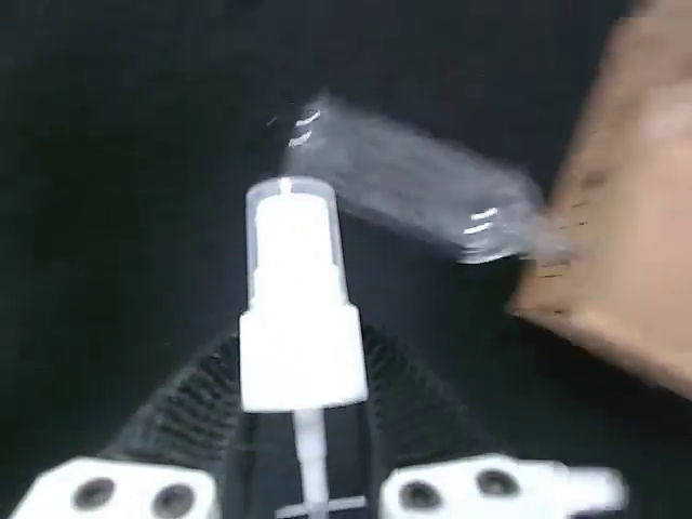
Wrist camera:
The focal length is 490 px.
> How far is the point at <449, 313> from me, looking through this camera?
20.9 centimetres
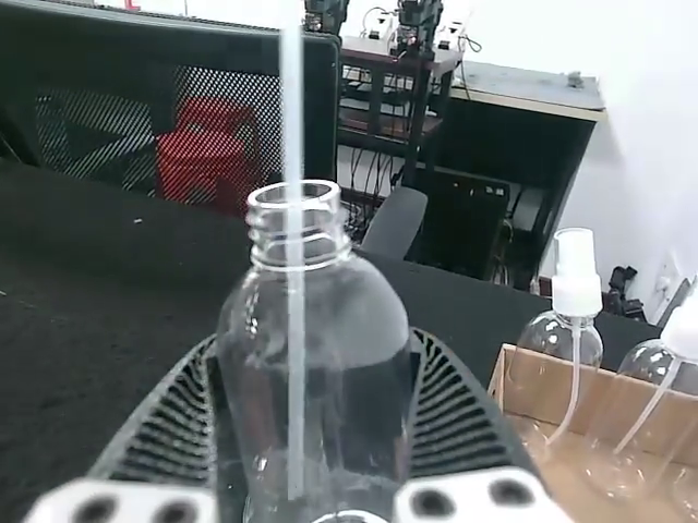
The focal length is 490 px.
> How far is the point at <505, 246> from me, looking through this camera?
177.8 centimetres
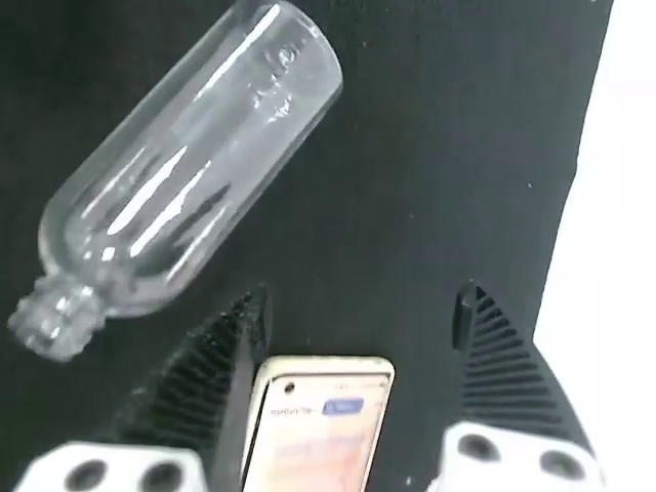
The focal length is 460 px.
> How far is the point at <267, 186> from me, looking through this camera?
16.7 centimetres
